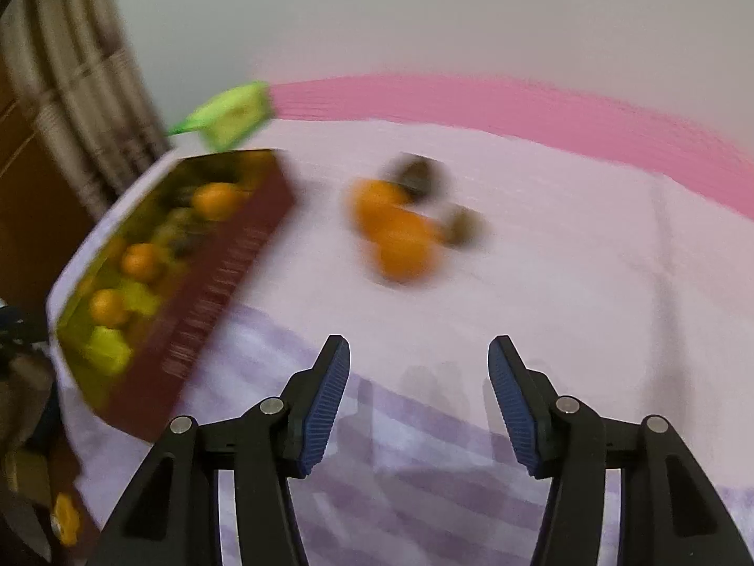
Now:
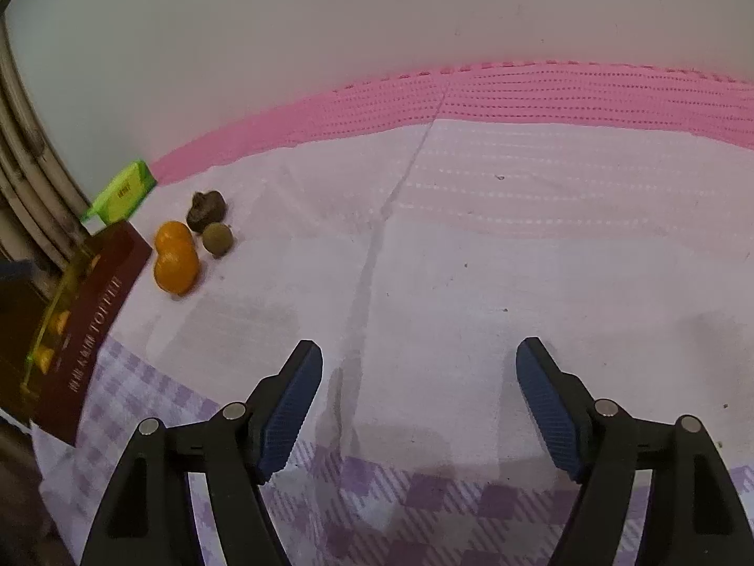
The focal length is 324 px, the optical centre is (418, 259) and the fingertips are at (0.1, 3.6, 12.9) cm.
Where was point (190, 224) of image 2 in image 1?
[410, 192]
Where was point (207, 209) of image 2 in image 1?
[434, 181]
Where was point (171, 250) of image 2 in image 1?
[402, 225]
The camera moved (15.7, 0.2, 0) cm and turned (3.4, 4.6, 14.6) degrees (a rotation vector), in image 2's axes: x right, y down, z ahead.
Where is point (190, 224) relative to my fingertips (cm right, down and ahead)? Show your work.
Match in image 1: (410, 192)
Lens distortion: too large to triangulate
Estimated depth ≈ 23.2 cm
Right of the camera ≈ -20.1 cm
Down from the camera ≈ -3.1 cm
From the fingertips = (right, down, depth) − fingertips = (-20.1, -3.1, 23.2) − (0.1, 3.6, 12.9) = (-20.2, -6.7, 10.3) cm
If I closed now, would that point be between the fingertips? no
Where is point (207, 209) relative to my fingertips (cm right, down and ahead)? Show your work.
Match in image 1: (434, 181)
Lens distortion: too large to triangulate
Estimated depth ≈ 23.5 cm
Right of the camera ≈ -18.4 cm
Down from the camera ≈ -4.4 cm
From the fingertips = (right, down, depth) − fingertips = (-18.4, -4.4, 23.5) − (0.1, 3.6, 12.9) = (-18.5, -8.0, 10.6) cm
If I closed now, would that point be between the fingertips? no
